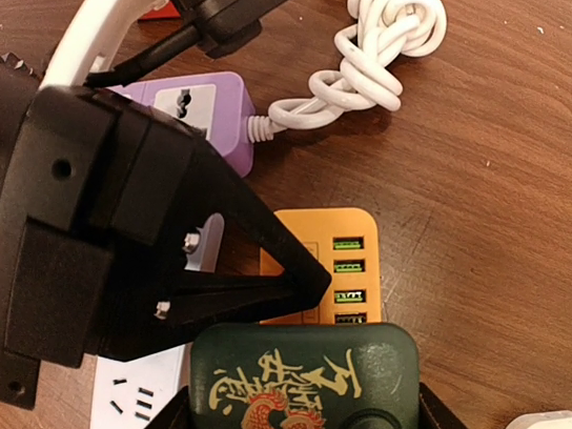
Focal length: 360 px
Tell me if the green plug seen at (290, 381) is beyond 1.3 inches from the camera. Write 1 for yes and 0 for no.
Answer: 1
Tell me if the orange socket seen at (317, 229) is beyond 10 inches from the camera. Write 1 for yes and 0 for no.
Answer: 0
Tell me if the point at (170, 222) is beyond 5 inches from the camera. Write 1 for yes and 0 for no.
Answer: 0
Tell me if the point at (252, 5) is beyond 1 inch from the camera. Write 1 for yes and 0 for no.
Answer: 1
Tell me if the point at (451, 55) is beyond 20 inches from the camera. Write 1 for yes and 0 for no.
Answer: 0
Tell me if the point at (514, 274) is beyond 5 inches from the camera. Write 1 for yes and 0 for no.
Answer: 1
